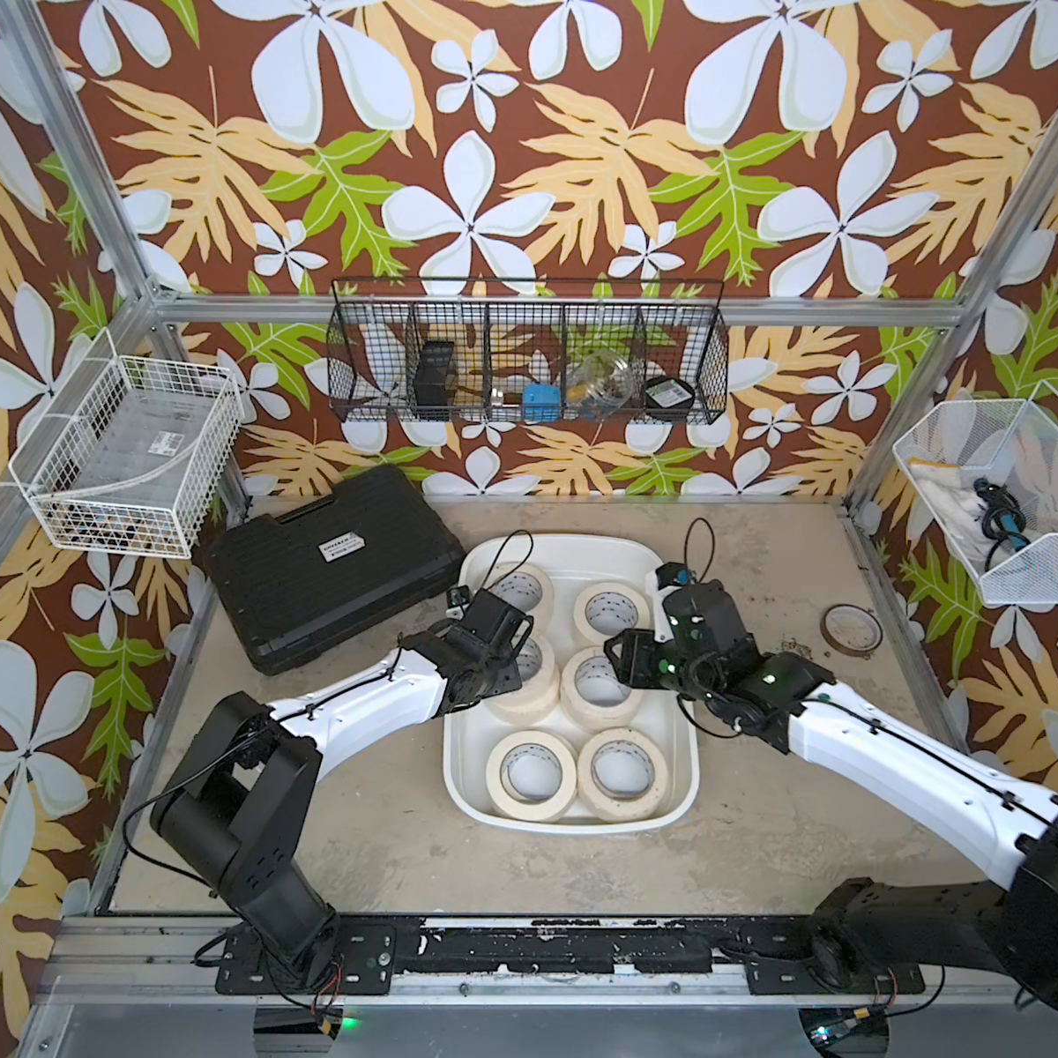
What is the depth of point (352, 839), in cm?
84.1
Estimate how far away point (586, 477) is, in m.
1.244
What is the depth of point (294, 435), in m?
1.165
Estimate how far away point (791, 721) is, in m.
0.557
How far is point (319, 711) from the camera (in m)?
0.513
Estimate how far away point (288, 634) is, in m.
0.960
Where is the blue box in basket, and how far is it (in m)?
(542, 401), 0.969 m
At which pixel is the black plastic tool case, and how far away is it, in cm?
(309, 576), 104.1 cm
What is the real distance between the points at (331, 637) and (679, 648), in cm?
56.1
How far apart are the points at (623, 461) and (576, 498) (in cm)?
12.8
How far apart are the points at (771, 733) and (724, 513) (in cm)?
70.9
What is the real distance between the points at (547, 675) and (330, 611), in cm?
34.9
